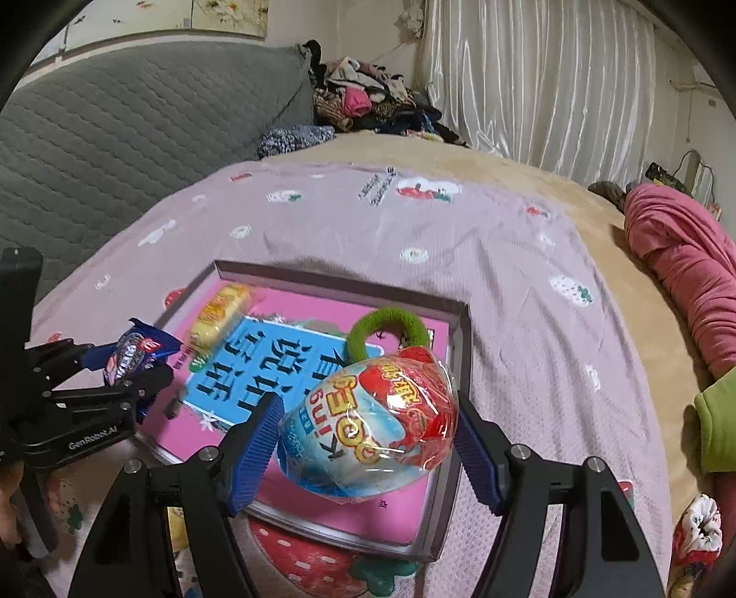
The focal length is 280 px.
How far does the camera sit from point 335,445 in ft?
0.266

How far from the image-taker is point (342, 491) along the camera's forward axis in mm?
82

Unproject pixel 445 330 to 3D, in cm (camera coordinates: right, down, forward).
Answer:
(7.9, 0.9, 27.1)

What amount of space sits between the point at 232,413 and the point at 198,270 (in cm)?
23.5

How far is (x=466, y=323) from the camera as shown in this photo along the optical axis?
0.830 feet

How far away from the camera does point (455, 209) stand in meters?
0.483

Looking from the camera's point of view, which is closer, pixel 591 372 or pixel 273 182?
pixel 591 372

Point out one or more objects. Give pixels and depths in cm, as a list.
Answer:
- plastic-wrapped toy egg (368, 428): 8.1 cm

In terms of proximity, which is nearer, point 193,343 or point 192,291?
point 193,343

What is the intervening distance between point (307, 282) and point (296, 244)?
0.095 metres

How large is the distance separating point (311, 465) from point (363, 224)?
0.386 metres

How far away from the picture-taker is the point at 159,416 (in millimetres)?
198

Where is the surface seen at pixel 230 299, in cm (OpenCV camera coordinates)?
(-13.7, -2.3, 26.5)

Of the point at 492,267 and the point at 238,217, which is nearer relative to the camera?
the point at 492,267

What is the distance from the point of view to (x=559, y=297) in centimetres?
31.1

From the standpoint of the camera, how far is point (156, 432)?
187mm

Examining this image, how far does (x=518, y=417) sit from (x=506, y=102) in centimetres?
235.5

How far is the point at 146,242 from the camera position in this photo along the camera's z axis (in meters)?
0.402
